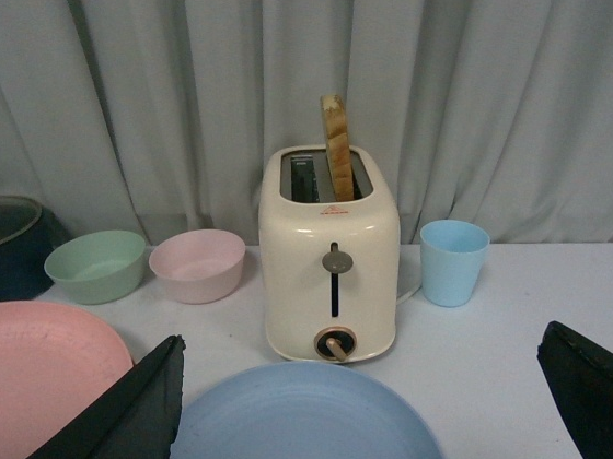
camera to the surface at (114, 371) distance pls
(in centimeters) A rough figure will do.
about 40 cm
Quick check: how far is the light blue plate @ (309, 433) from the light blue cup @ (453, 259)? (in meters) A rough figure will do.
about 0.23 m
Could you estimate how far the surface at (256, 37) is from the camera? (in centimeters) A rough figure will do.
about 47 cm
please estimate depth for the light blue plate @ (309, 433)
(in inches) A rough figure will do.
about 14 in
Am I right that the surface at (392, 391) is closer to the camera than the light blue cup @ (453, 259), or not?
yes
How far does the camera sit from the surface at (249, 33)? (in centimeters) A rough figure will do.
about 47 cm
